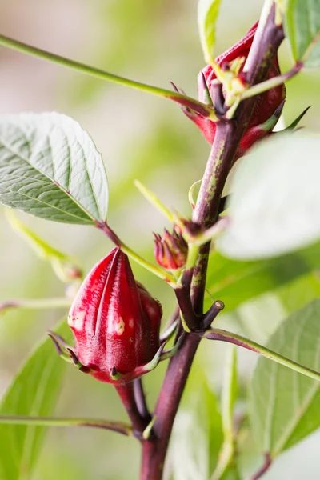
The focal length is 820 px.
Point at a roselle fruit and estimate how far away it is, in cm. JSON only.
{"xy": [114, 322], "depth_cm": 26.6}
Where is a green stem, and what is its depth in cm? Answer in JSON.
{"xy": [136, 256], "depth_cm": 25.8}
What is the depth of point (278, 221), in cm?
20.4
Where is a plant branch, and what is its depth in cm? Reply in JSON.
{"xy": [205, 220], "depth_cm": 26.0}
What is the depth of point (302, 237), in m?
0.199
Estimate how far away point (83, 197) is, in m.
0.283
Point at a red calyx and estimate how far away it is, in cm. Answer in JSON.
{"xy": [263, 99], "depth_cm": 26.6}
